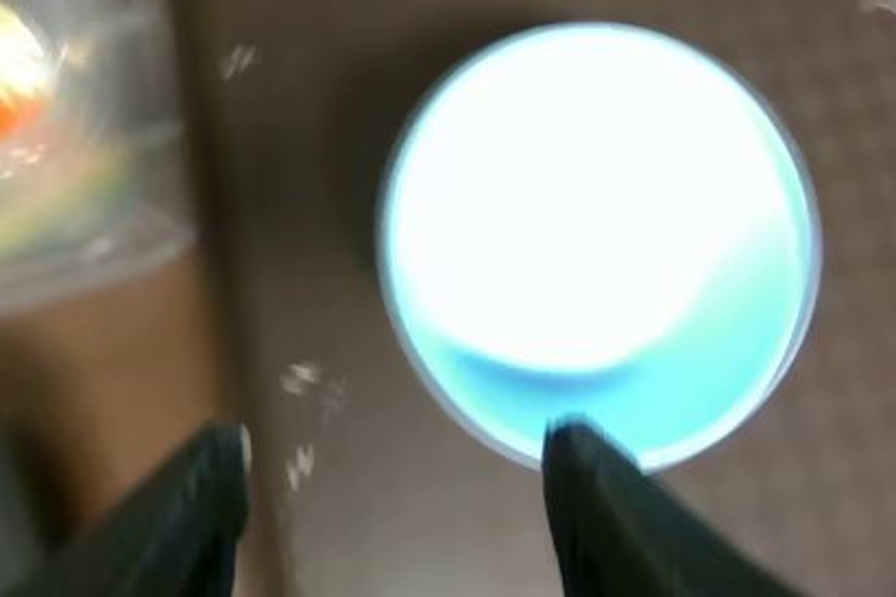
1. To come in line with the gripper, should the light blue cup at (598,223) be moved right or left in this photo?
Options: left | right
left
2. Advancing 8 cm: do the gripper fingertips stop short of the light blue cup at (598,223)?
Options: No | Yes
Yes
